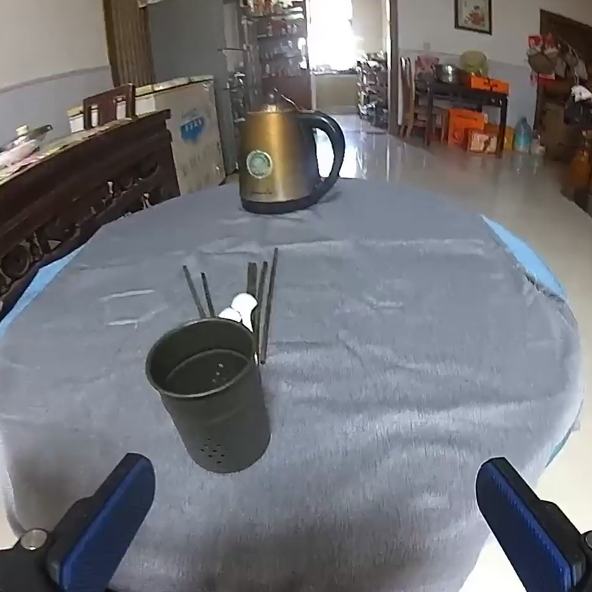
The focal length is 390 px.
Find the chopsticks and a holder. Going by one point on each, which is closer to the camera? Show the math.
Chopsticks: at (267, 302), depth ≈ 45.4 cm
Holder: at (212, 398), depth ≈ 23.5 cm
Depths: 23.5 < 45.4
Closer: holder
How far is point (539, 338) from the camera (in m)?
0.383
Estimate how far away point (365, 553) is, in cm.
22.7
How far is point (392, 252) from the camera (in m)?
0.543
